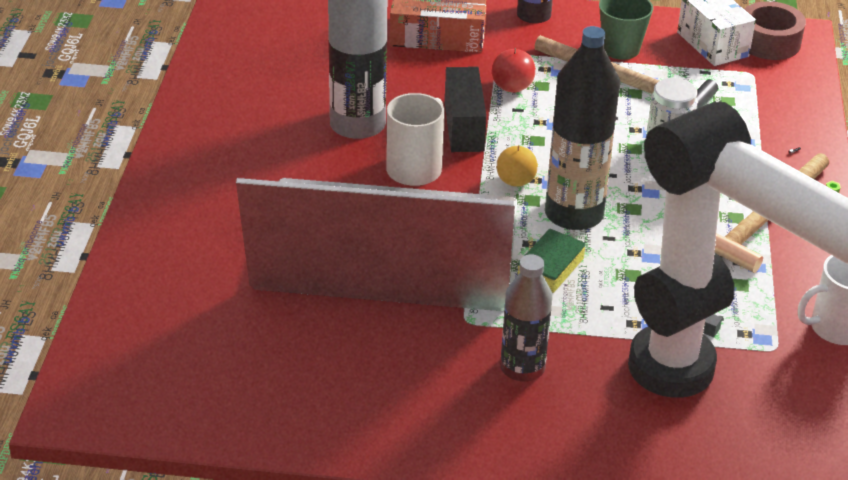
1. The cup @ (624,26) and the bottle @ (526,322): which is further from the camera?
the cup
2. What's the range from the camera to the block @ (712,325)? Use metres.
2.20 meters
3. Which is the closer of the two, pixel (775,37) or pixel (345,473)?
pixel (345,473)
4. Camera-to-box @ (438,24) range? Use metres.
2.70 meters
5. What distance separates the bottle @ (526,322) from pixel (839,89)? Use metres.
0.89 meters
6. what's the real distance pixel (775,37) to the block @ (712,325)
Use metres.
0.71 meters
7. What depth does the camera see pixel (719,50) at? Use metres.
2.70 meters
